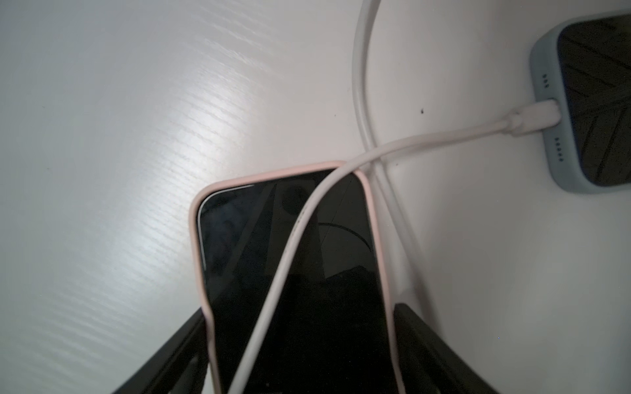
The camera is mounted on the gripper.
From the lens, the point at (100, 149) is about 4.0 inches away.
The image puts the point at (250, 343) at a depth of 3.6 inches.
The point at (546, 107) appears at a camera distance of 4.1 inches.
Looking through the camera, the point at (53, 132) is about 4.0 inches away.
